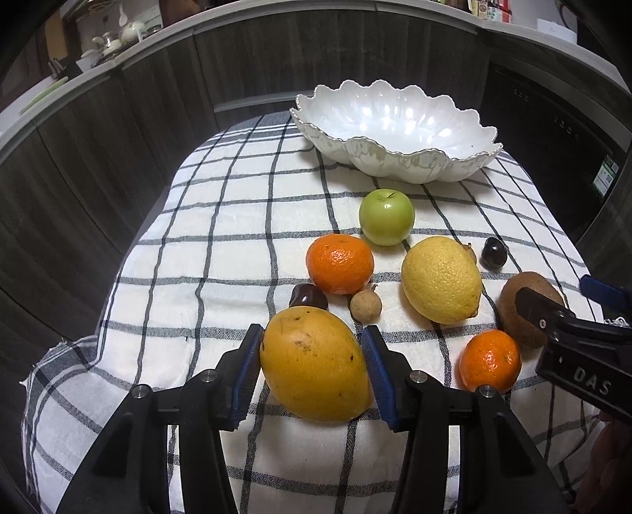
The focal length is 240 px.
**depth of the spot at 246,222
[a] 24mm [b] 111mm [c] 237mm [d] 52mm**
c

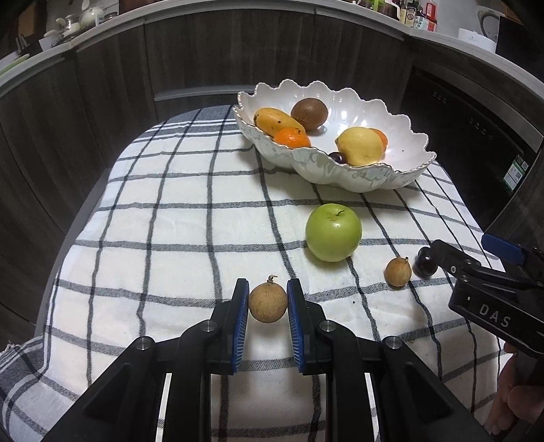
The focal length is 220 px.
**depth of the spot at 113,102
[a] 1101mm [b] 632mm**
b

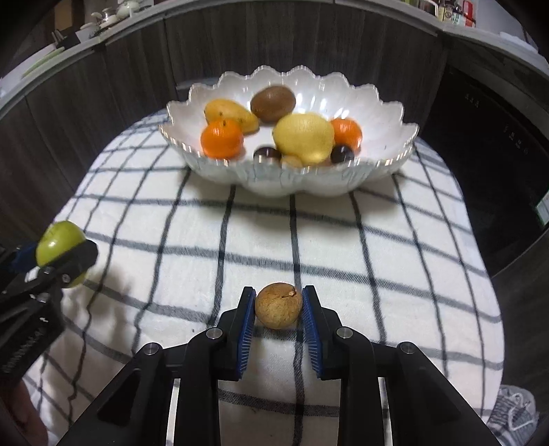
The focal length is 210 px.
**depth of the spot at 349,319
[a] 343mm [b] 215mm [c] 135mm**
c

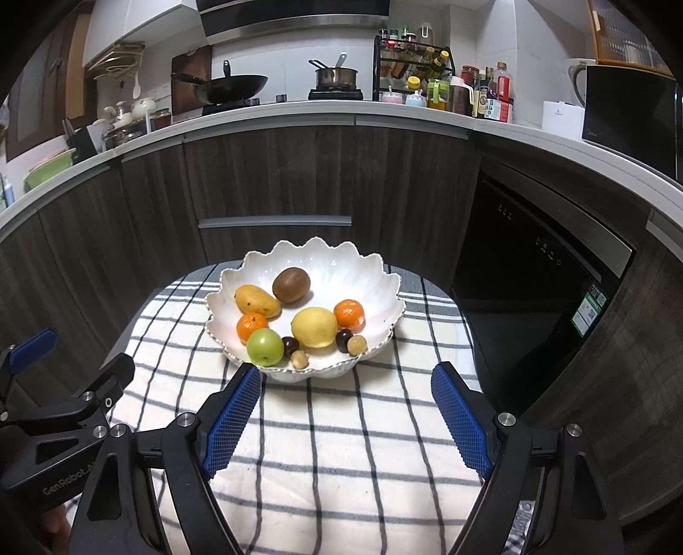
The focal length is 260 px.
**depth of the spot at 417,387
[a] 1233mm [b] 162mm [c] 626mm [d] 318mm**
d

